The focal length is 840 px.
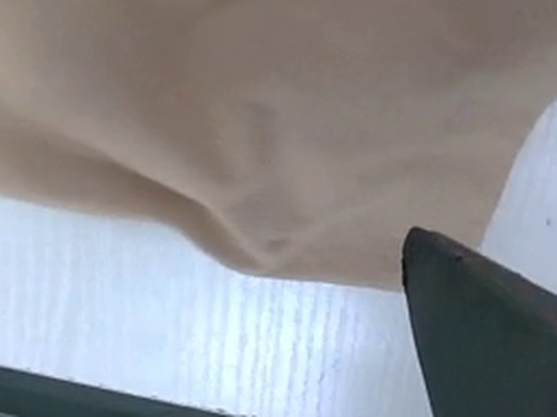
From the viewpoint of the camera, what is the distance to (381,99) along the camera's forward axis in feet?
0.66

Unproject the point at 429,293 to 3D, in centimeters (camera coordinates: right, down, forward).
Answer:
(2.4, 1.4, 14.1)

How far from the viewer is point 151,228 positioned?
0.748ft

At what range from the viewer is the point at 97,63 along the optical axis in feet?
0.67

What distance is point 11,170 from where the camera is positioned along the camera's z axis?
22.3 cm

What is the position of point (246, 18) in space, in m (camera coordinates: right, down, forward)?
(-0.008, -0.045, 0.195)

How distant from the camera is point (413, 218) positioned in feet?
0.70

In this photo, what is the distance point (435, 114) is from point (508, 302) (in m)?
0.10

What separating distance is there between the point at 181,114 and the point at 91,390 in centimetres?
10.2

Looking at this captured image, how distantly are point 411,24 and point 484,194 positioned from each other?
0.05 meters

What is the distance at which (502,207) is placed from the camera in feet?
0.69

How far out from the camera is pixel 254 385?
25.0cm

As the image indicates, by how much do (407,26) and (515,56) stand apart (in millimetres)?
24

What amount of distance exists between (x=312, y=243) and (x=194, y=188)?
34 mm

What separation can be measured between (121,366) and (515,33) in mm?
146

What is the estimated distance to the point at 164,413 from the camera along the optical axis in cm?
26.2

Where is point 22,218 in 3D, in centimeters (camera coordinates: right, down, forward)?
(-7.3, 0.3, 23.2)

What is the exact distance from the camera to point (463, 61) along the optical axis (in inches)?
7.66

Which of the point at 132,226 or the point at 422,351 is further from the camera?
the point at 132,226
